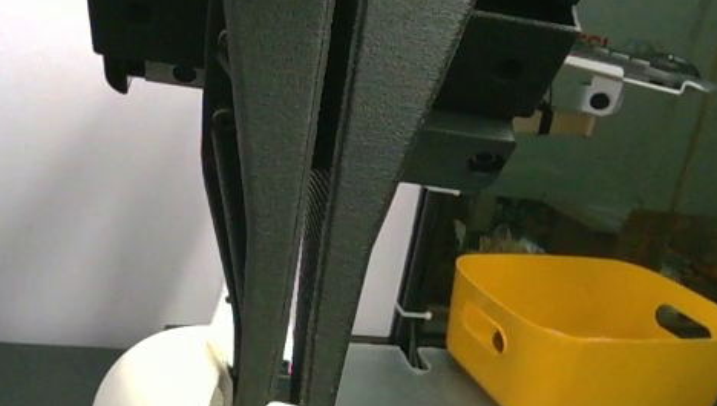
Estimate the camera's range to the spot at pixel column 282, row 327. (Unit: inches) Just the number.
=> 4.3
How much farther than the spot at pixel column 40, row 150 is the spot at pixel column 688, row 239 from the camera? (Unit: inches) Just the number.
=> 103.3
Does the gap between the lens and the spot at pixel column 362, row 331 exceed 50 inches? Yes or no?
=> No
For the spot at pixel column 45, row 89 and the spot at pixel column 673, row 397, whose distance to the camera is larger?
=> spot at pixel column 673, row 397
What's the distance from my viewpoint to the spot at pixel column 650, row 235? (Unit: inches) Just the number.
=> 127.3
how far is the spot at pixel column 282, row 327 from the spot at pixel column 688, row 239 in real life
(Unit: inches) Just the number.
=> 139.4
